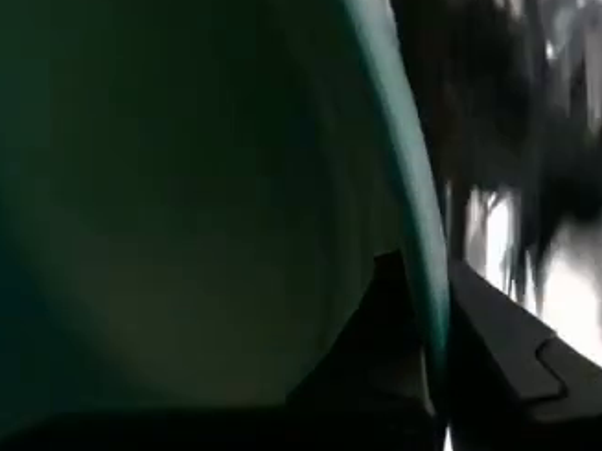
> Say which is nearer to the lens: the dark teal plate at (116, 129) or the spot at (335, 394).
The spot at (335, 394).
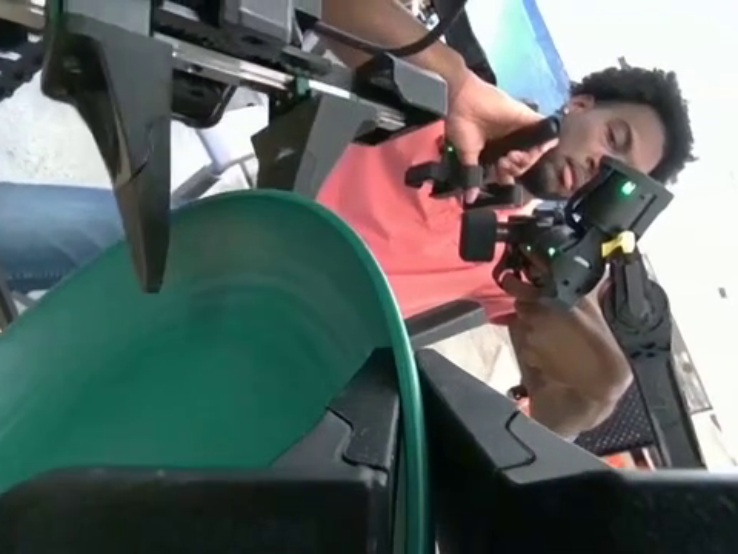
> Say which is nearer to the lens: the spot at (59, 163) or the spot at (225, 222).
The spot at (225, 222).
